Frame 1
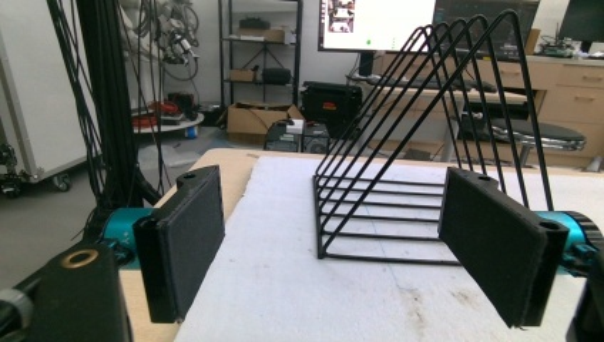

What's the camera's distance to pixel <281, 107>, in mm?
2800 mm.
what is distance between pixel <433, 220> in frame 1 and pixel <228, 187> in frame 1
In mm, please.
238 mm.
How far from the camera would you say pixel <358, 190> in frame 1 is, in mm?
364 mm.
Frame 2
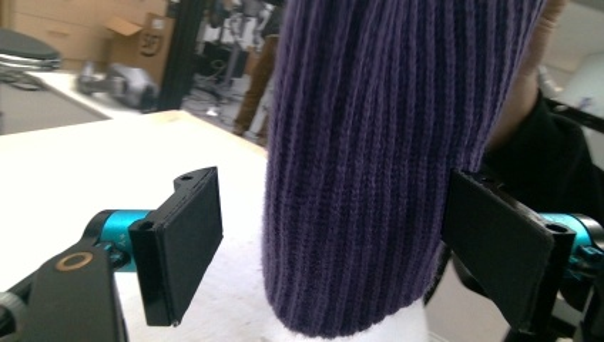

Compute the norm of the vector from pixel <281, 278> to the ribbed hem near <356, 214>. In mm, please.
41 mm.
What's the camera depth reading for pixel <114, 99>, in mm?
2206 mm.
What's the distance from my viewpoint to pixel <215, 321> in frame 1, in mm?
182 mm.
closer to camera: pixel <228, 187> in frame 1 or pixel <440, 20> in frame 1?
Pixel <228, 187> in frame 1.
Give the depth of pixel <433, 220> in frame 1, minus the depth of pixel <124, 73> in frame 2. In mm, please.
-1867 mm.
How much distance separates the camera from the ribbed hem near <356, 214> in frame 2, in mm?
114 mm.
